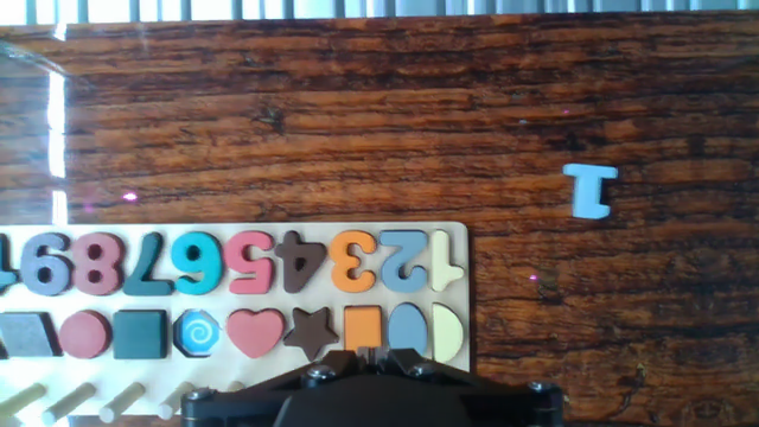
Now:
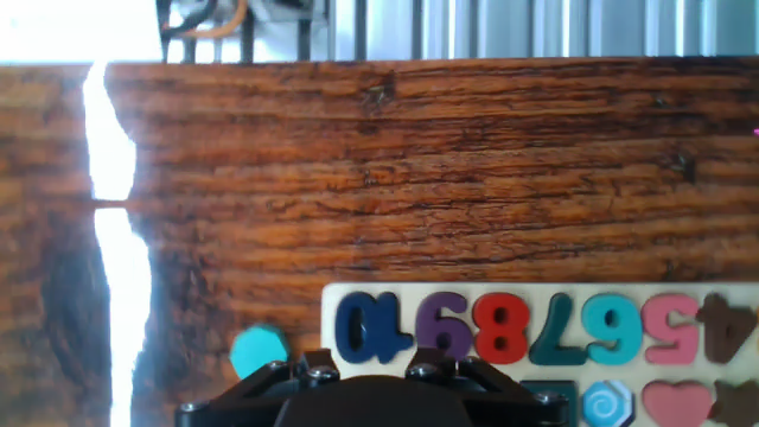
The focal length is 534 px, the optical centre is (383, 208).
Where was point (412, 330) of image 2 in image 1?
[18, 266]
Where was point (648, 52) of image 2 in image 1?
[244, 15]
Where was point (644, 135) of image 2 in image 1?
[236, 91]
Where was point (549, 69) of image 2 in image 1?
[148, 32]
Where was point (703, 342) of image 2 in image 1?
[282, 274]
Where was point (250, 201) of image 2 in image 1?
out of view
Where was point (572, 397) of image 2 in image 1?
[164, 325]
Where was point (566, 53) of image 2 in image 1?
[165, 17]
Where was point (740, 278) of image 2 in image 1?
[323, 217]
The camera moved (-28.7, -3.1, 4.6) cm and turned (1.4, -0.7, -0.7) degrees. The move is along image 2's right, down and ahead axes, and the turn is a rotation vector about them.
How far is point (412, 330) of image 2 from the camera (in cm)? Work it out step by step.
Match in image 1: (18, 266)
Lens distortion: small
Corrected for the turn = (18, 266) rotated by (-1.4, 0.7, 0.7) degrees = (26, 274)
Shift in x = 26 - 412 = -386 px
Pixels from centre = 26 - 383 = -357 px
Depth = (focal length * move right - pixels from centre * move ahead) / shift = (534 * (-28.7) - (-357) * 4.6) / (-386) = (-15325.8 - (-1642.2)) / (-386) = -13683.6 / (-386) = 35.4 cm
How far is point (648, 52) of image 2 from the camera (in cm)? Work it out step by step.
Match in image 1: (244, 15)
Lens distortion: small
Corrected for the turn = (244, 15) rotated by (-1.4, 0.7, 0.7) degrees = (254, 29)
Shift in x = 254 - 648 = -394 px
Pixels from centre = 254 - 383 = -129 px
Depth = (focal length * move right - pixels from centre * move ahead) / shift = (534 * (-28.7) - (-129) * 4.6) / (-394) = (-15325.8 - (-593.4)) / (-394) = -14732.4 / (-394) = 37.4 cm
